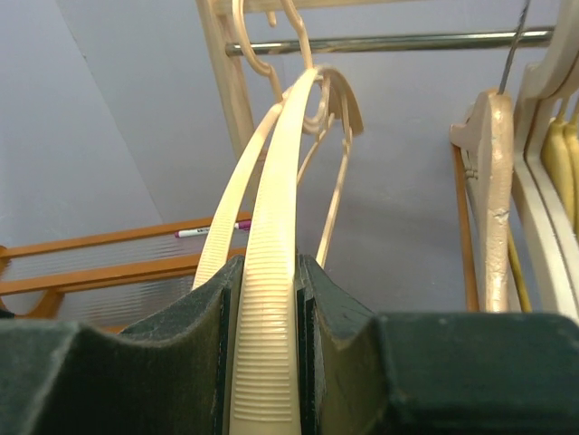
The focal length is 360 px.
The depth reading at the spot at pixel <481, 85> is 41.2 cm.
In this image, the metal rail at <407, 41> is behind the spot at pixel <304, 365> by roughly 10.8 cm.
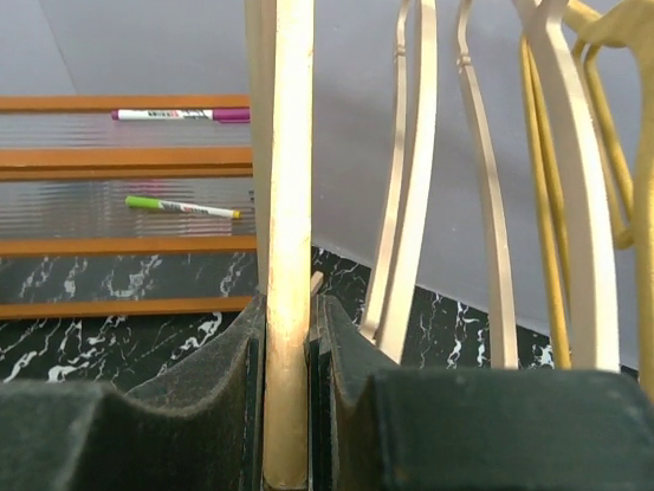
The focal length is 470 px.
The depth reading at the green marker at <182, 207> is 56.5 cm.
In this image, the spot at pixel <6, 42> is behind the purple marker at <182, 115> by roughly 18.2 cm.
